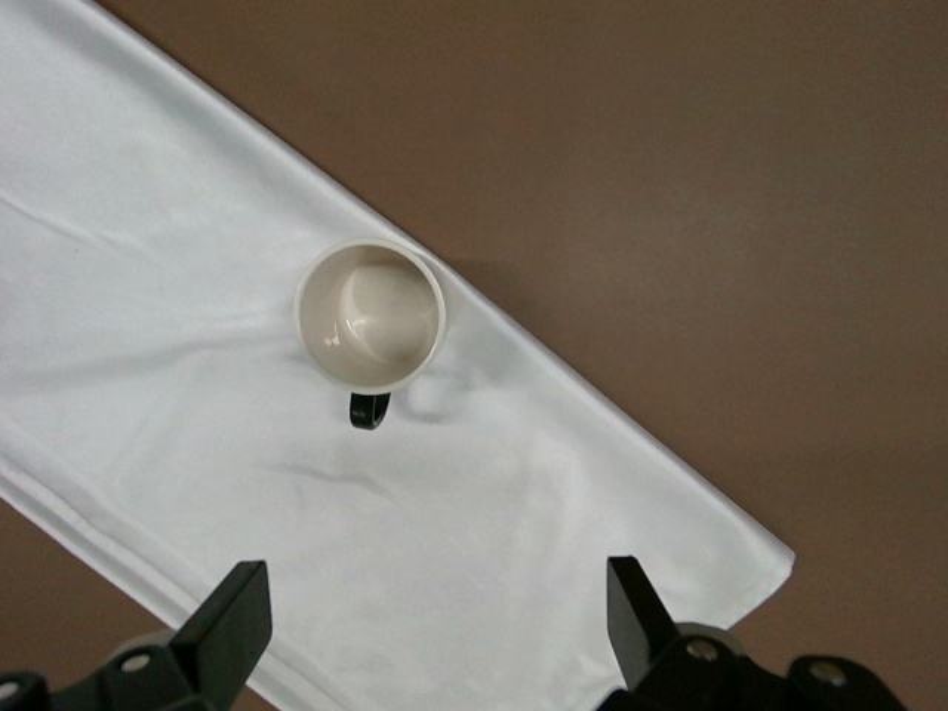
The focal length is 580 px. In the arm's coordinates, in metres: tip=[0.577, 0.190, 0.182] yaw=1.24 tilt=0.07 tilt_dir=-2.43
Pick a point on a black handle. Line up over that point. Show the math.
Black handle: pixel (366, 408)
Going straight down, the gripper lands at: (477, 423)
Error right in the picture ≈ -0.068 m
Error up in the picture ≈ 0.013 m
Picture right, in the arm's axes = (cos(yaw), sin(yaw)) = (cos(1.24), sin(1.24)) = (0.325, 0.946)
Picture up, in the arm's axes = (-sin(yaw), cos(yaw)) = (-0.946, 0.325)
Move = error right · picture right + error up · picture up = -0.068 · (0.325, 0.946) + 0.013 · (-0.946, 0.325) = (-0.034, -0.060) m
New position = tip + move = (0.577, 0.190) + (-0.034, -0.060) = (0.543, 0.130) m
Distance to move = √((-0.034)² + (-0.060)²) = 0.069 m
Lined up before the move (within 0.02 m)? 0.069 ≥ 0.02, so no
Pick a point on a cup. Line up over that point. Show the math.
Cup: pixel (371, 302)
Going straight down, the gripper lands at: (477, 423)
Error right in the picture ≈ -0.067 m
Error up in the picture ≈ 0.078 m
Picture right, in the arm's axes = (cos(yaw), sin(yaw)) = (cos(1.24), sin(1.24)) = (0.325, 0.946)
Picture up, in the arm's axes = (-sin(yaw), cos(yaw)) = (-0.946, 0.325)
Move = error right · picture right + error up · picture up = -0.067 · (0.325, 0.946) + 0.078 · (-0.946, 0.325) = (-0.096, -0.038) m
New position = tip + move = (0.577, 0.190) + (-0.096, -0.038) = (0.481, 0.152) m
Distance to move = √((-0.096)² + (-0.038)²) = 0.103 m
Lined up before the move (within 0.02 m)? 0.103 ≥ 0.02, so no
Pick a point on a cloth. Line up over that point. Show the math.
Cloth: pixel (436, 544)
Going straight down, the gripper lands at: (477, 423)
Error right in the picture ≈ -0.029 m
Error up in the picture ≈ -0.082 m
Picture right, in the arm's axes = (cos(yaw), sin(yaw)) = (cos(1.24), sin(1.24)) = (0.325, 0.946)
Picture up, in the arm's axes = (-sin(yaw), cos(yaw)) = (-0.946, 0.325)
Move = error right · picture right + error up · picture up = -0.029 · (0.325, 0.946) + (-0.082) · (-0.946, 0.325) = (0.068, -0.054) m
New position = tip + move = (0.577, 0.190) + (0.068, -0.054) = (0.645, 0.136) m
Distance to move = √(0.068² + (-0.054)²) = 0.087 m
Lined up before the move (within 0.02 m)? 0.087 ≥ 0.02, so no
